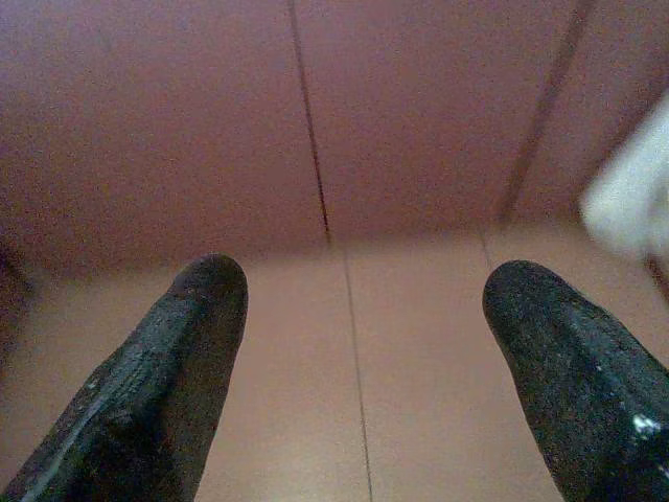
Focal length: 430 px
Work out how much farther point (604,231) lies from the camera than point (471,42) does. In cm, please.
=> ~28.4 cm
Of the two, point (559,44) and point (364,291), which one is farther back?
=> Point (364,291)
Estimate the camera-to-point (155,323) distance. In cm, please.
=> ~7.0 cm
